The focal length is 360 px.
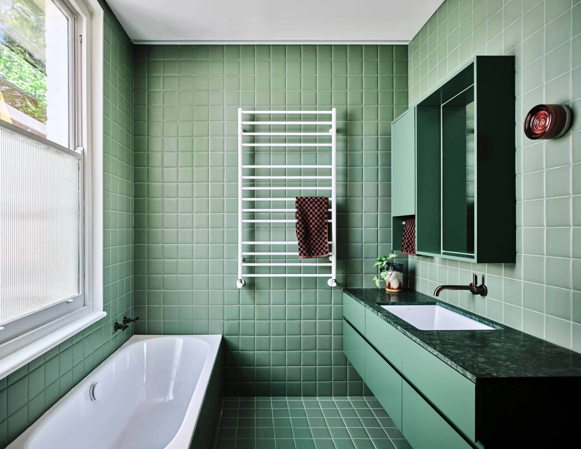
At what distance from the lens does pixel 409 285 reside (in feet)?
8.34

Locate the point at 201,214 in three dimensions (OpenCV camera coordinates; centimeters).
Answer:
(-62, -7, 252)

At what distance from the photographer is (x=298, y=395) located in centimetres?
253

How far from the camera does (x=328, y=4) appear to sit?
207cm

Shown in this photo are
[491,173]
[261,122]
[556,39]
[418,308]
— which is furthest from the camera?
[261,122]

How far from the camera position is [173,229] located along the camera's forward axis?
252cm

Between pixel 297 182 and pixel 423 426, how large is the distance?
1641 millimetres

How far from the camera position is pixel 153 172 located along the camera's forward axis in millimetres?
2516

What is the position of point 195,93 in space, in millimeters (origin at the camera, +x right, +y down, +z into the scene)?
(-669, -929, 2523)

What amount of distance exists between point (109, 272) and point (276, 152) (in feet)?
4.33

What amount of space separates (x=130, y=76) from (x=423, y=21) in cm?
199

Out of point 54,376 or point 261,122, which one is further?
point 261,122

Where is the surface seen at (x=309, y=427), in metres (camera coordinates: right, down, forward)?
(0.11, 1.23, 2.15)

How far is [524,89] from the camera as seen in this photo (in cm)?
146

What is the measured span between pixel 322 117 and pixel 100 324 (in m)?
1.93

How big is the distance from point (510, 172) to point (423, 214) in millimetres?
592

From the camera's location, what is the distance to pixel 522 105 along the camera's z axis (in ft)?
4.81

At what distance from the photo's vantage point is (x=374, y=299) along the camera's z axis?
2.16 m

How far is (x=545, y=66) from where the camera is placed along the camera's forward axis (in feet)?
4.40

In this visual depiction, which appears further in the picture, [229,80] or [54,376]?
[229,80]

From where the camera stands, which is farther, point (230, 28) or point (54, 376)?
point (230, 28)

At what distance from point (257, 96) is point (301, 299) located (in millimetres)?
1472

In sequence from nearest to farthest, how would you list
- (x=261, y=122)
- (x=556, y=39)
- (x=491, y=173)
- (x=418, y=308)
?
(x=556, y=39) < (x=491, y=173) < (x=418, y=308) < (x=261, y=122)
